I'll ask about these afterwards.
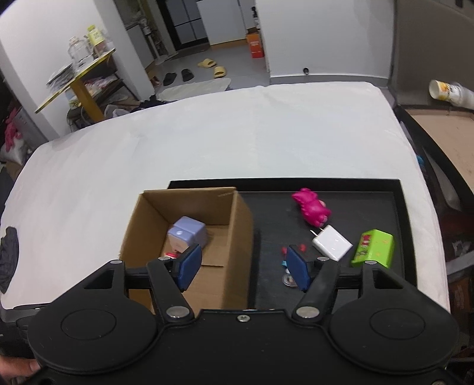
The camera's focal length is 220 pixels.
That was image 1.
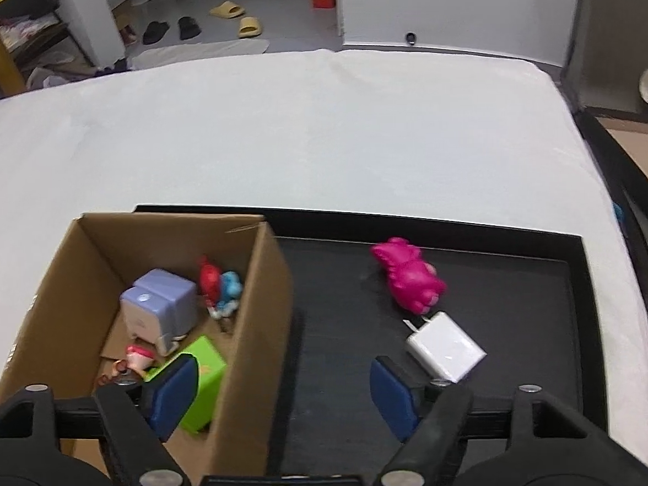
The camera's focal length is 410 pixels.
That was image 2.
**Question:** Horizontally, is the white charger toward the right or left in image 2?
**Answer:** Right.

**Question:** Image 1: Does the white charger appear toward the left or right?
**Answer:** Right.

